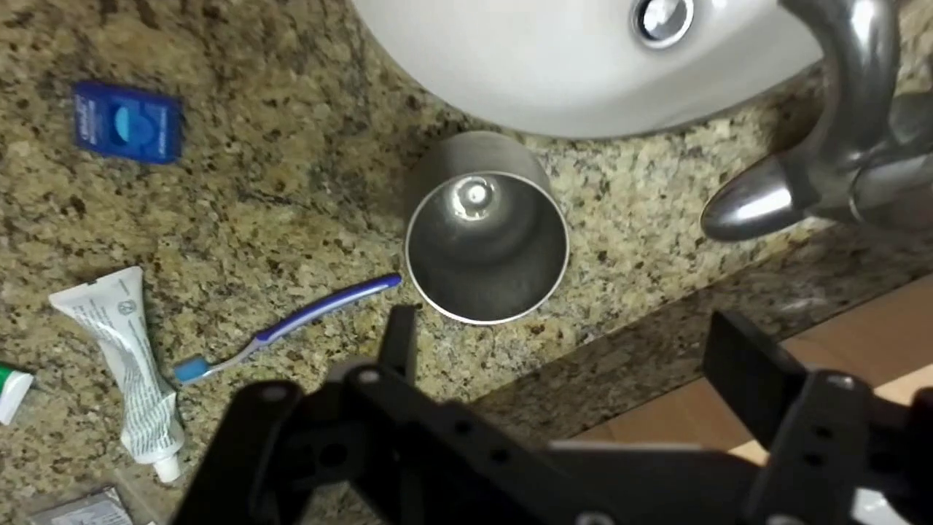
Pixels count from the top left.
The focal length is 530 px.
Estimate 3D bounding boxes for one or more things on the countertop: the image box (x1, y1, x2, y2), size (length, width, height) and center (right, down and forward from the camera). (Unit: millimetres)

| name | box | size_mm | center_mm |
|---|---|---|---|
| blue dental floss box | [73, 81, 181, 164] | [56, 40, 24] | [-198, -83, 317] |

